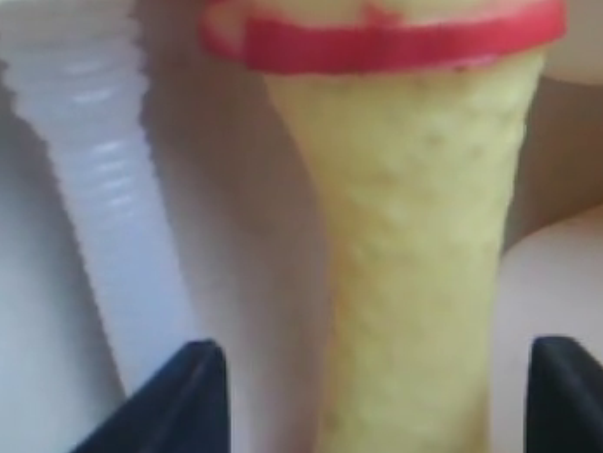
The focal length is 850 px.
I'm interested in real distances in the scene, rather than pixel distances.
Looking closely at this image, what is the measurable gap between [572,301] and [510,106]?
0.216 ft

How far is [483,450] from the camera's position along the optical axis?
130 mm

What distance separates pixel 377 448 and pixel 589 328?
0.05 metres

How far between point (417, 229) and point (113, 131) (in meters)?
0.04

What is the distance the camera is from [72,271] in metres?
0.14

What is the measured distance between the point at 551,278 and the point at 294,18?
0.303 feet

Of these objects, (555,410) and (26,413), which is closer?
(555,410)

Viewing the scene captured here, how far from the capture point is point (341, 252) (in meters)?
0.12

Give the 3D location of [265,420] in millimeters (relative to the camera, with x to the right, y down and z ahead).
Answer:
(-7, 37, 166)

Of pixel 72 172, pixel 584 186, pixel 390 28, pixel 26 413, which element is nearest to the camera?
pixel 390 28

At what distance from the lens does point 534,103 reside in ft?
0.65

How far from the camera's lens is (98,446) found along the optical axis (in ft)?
0.30

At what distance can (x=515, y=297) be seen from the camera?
6.69 inches

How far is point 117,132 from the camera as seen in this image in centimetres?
11.5

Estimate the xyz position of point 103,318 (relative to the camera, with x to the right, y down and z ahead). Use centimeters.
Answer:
(-2.8, 1.3, 12.7)

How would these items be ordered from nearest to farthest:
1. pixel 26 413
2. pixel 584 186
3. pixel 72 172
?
pixel 72 172 < pixel 26 413 < pixel 584 186

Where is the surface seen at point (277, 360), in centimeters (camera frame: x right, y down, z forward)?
(-0.4, 2.5, 16.6)

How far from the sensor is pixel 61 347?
0.14 meters

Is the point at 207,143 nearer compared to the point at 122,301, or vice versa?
the point at 122,301

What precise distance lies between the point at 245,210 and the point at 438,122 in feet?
0.20

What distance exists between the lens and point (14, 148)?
13.2 cm

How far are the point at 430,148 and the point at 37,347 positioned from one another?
0.234 ft

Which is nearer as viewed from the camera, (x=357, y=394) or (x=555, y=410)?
(x=555, y=410)
